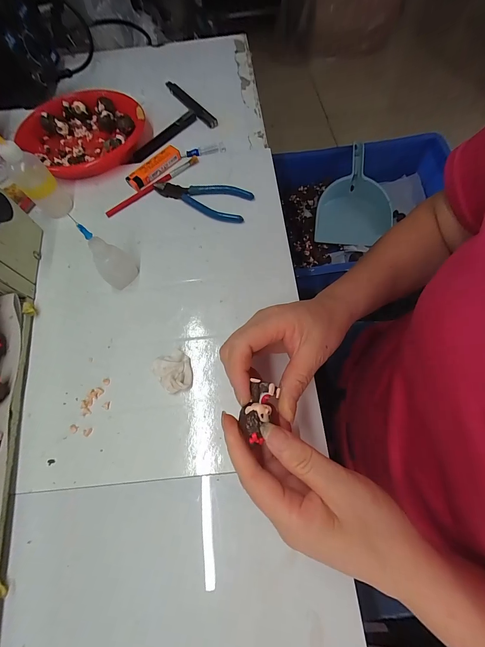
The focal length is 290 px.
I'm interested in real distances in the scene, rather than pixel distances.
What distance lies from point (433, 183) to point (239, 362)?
918 mm

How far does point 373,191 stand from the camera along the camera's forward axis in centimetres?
76.1

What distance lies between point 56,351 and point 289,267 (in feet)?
0.881

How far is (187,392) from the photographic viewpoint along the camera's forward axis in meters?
0.281

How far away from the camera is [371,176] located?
2.574 ft

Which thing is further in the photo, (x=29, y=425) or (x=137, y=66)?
(x=137, y=66)

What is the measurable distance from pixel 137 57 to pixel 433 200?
504mm

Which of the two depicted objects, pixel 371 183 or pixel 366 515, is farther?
pixel 371 183

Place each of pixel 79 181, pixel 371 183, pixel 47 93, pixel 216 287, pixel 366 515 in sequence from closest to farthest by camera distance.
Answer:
pixel 366 515
pixel 216 287
pixel 79 181
pixel 47 93
pixel 371 183

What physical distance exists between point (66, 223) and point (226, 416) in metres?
0.325

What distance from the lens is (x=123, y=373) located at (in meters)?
0.293

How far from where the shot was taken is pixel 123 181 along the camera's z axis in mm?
392

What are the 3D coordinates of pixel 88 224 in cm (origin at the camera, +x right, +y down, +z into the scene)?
(-19.3, -12.4, 36.0)

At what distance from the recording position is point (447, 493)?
7.37 inches

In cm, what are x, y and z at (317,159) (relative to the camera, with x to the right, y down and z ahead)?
(19.9, -43.4, 76.2)

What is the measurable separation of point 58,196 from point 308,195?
67.1cm

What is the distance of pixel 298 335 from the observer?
0.227m

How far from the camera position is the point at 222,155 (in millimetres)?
390

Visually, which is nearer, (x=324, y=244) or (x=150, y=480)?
(x=150, y=480)

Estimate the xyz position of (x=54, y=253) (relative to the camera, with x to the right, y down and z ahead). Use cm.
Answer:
(-23.0, -8.6, 35.2)

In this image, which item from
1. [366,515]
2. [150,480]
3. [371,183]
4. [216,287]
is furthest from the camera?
[371,183]

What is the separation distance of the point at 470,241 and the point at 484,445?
0.139 m

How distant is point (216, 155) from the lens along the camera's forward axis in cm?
39.0
